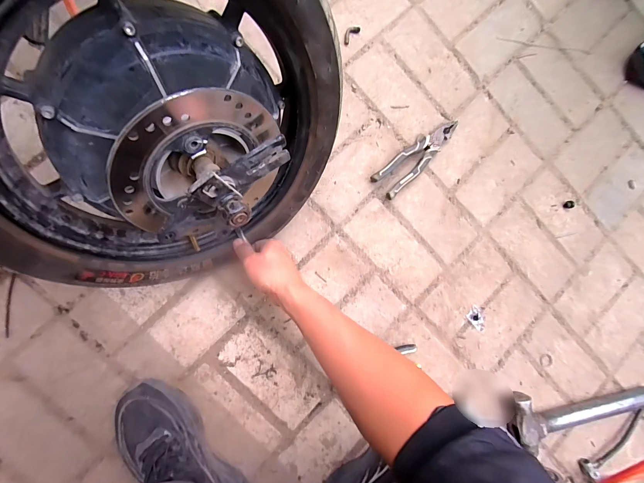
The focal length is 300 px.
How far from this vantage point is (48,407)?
431 millimetres

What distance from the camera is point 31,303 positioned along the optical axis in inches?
17.23

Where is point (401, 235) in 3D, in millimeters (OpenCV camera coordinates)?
(144, -10, 547)

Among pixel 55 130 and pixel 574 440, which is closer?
pixel 55 130

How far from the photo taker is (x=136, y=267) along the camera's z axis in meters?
0.371

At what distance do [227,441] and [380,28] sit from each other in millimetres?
754

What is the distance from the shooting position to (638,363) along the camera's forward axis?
0.610 m

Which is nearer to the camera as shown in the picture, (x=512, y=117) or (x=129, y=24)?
(x=129, y=24)

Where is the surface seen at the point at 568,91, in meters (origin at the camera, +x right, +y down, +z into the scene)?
(0.505, -0.308, 0.620)

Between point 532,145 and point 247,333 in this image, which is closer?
point 247,333

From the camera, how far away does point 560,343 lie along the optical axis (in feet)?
1.923

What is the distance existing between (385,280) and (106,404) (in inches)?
18.66

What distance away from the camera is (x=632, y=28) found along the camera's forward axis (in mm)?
648

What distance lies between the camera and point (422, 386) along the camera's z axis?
0.277 m

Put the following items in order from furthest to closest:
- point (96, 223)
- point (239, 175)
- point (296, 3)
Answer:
1. point (96, 223)
2. point (239, 175)
3. point (296, 3)

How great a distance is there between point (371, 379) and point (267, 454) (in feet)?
1.051

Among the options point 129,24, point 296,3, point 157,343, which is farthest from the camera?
point 157,343

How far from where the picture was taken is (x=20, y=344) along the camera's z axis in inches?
16.94

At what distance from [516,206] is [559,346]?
0.285 m

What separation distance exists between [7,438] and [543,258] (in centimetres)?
92.5

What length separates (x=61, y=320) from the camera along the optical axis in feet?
1.453

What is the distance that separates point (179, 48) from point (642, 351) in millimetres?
939

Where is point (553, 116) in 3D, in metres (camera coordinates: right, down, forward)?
(0.470, -0.254, 0.615)
